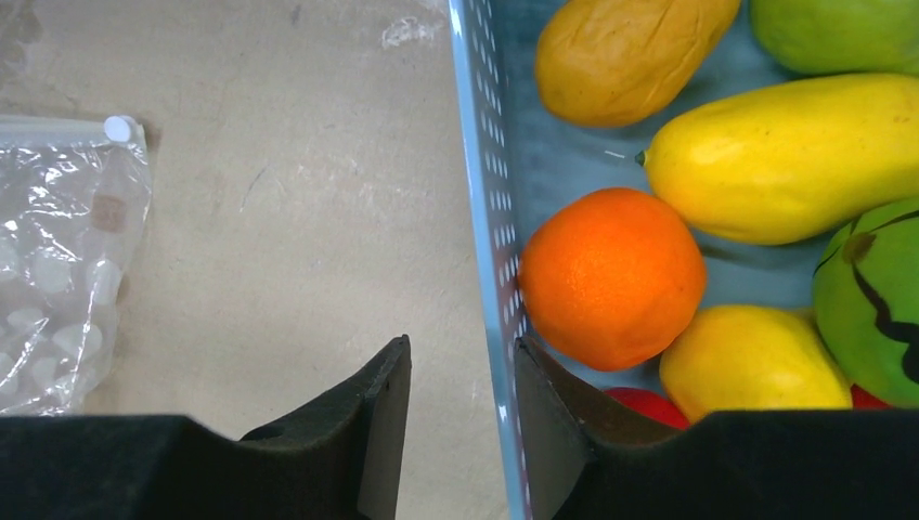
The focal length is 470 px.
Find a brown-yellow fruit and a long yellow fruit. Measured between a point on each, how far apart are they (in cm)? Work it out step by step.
Brown-yellow fruit: at (629, 54), depth ≈ 18.0 cm
Long yellow fruit: at (780, 157), depth ≈ 17.2 cm
Difference across the image ≈ 6.8 cm
Depth difference = 18.0 - 17.2 = 0.8 cm
Straight-line distance = √(difference across the image² + depth difference²) = √(6.8² + 0.8²) = 6.8 cm
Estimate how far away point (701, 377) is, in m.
0.184
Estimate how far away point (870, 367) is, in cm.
15.6
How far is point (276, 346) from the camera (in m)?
0.281
